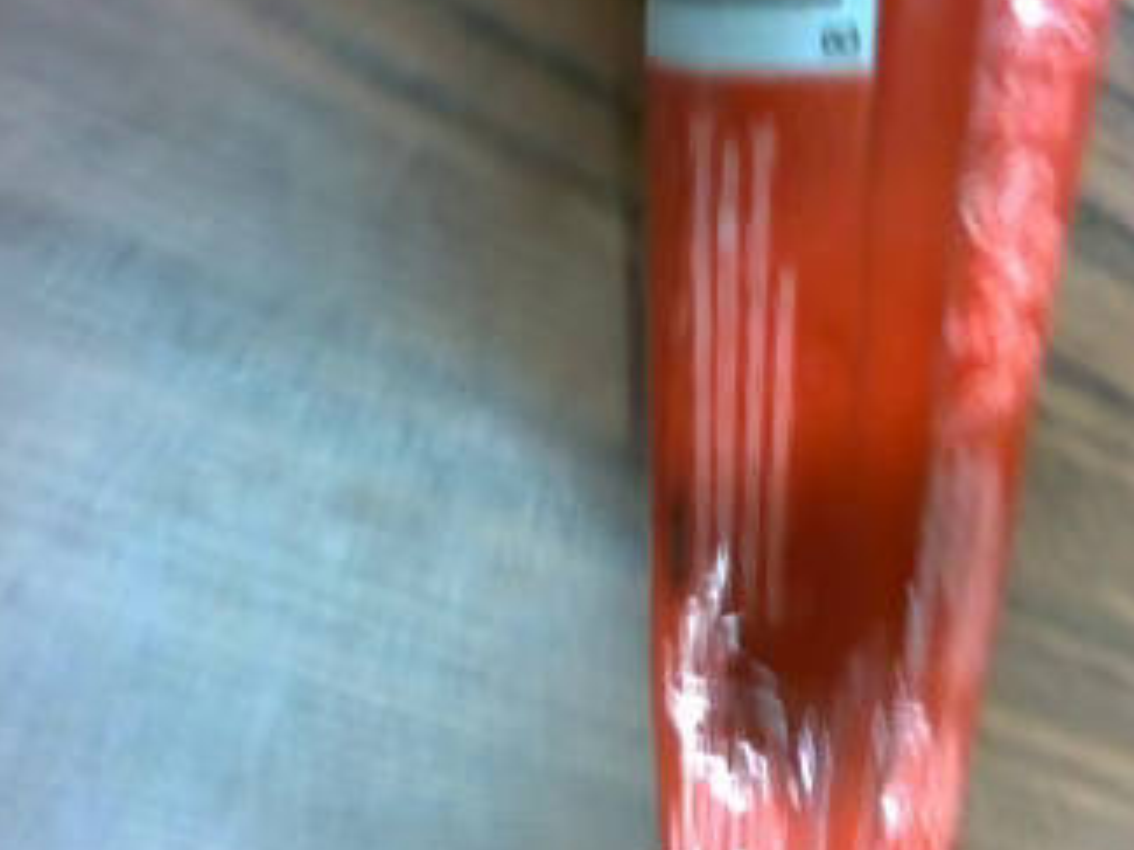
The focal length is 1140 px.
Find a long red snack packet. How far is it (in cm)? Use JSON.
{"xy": [876, 15], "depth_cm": 7.5}
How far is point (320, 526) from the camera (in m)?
0.10
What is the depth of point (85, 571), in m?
0.10
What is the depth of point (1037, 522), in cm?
10.2
